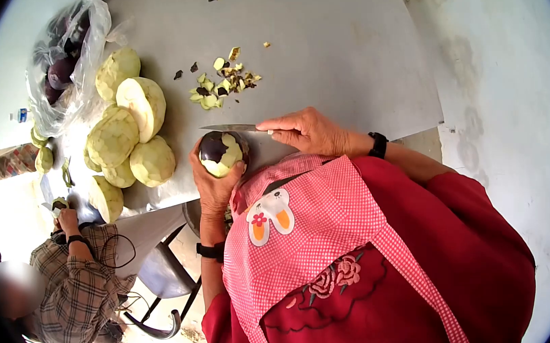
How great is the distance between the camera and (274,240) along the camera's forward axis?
8.85 inches

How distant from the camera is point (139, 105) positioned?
13.79 inches

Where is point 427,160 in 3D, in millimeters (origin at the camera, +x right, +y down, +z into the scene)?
(245, -16, 272)

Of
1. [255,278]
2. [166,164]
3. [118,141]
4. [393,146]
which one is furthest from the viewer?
[166,164]

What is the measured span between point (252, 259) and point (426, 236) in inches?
6.92

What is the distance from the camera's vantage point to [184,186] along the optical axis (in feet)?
1.541

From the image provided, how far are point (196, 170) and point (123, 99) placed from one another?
0.255 meters

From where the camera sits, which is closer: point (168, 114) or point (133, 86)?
point (133, 86)

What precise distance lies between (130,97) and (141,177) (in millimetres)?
177

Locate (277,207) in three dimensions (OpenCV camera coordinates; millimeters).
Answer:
(3, 44, 253)

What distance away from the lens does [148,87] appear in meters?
0.344

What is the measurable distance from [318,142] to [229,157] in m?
0.143

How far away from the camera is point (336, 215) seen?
0.213m

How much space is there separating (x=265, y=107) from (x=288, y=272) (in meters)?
0.329

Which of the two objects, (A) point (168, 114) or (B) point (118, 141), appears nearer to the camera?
(B) point (118, 141)

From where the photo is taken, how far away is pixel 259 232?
0.775 ft

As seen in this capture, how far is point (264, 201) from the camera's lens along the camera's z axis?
26.9 centimetres

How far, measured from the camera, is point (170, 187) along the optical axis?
1.567 ft

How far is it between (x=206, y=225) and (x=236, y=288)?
5.97 inches

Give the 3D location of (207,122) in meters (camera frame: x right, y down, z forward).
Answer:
(-0.149, -0.107, 0.436)

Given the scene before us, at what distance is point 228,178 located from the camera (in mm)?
343

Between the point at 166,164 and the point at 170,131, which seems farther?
the point at 170,131

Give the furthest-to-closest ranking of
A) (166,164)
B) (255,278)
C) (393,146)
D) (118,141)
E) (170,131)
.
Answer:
(170,131), (166,164), (118,141), (393,146), (255,278)
